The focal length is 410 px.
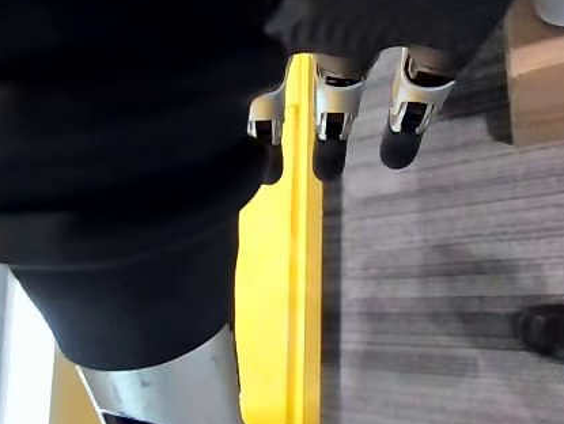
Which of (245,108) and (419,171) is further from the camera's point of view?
(419,171)

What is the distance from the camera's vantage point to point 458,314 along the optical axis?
0.59 metres

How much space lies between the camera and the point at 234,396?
79 millimetres

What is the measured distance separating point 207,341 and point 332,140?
0.421 ft

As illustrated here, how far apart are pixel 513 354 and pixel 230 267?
60.0cm

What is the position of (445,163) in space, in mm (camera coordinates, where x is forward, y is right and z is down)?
(654, 250, -72)

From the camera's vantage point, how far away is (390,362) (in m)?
0.61

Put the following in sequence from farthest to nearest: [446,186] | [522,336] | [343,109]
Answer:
[446,186]
[522,336]
[343,109]

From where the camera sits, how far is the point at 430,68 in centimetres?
13.3

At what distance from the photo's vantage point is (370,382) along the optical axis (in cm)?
61.6

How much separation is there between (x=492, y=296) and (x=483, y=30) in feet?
1.88

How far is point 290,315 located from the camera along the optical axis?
0.51m

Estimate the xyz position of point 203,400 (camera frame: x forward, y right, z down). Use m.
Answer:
(0.070, -0.014, 0.034)

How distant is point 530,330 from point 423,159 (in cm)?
29.5

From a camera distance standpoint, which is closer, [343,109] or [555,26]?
[343,109]

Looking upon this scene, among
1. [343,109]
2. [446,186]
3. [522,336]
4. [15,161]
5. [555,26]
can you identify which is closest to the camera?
[15,161]

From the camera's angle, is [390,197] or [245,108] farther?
[390,197]

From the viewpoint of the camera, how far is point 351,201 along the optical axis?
0.71 m

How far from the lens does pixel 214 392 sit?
7.2 centimetres

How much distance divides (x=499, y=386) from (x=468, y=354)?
5.6 cm

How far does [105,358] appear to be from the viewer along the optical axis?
6.3 centimetres

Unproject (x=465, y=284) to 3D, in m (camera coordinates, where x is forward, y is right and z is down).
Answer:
(0.594, 0.266, 0.106)

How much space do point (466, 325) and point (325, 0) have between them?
0.61 meters
